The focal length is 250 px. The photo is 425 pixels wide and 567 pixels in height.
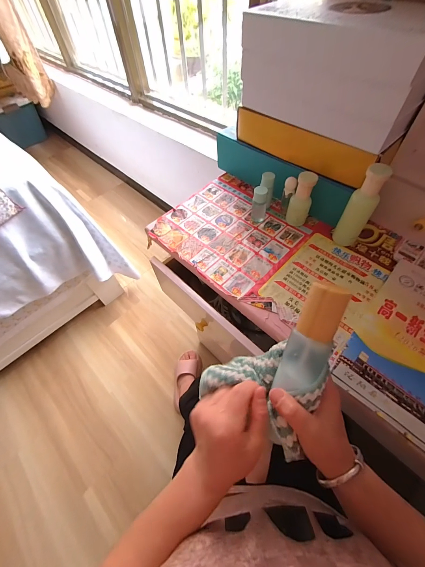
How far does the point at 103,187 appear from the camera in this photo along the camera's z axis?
6.555 feet

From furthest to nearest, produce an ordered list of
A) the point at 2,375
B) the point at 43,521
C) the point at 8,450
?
the point at 2,375, the point at 8,450, the point at 43,521

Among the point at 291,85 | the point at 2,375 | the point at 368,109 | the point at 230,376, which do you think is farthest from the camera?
the point at 2,375

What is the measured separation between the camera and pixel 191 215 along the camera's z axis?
576 millimetres

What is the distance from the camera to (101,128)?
5.523 ft

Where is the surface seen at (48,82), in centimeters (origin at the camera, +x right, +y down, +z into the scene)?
(-110.1, -134.7, 167.1)

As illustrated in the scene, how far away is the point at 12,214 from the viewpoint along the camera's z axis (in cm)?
78.0

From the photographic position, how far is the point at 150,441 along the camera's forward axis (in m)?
0.97

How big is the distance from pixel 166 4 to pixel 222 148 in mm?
969

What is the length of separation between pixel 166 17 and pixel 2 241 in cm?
116.5

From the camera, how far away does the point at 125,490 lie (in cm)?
87.1

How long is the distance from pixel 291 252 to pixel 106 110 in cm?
158.5

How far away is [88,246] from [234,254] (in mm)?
732

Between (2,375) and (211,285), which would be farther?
(2,375)

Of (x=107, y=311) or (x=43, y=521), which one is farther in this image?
(x=107, y=311)

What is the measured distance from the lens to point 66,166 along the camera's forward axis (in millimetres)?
2119

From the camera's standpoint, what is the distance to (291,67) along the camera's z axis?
43.3 cm

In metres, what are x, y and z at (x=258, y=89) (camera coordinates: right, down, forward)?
(0.088, -0.375, 0.482)

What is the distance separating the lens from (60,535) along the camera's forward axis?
812 millimetres

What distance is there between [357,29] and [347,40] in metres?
0.02

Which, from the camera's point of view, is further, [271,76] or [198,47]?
[198,47]

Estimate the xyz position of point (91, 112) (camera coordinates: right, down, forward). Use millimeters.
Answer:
(-804, -1133, 1652)

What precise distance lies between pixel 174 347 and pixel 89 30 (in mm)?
1904
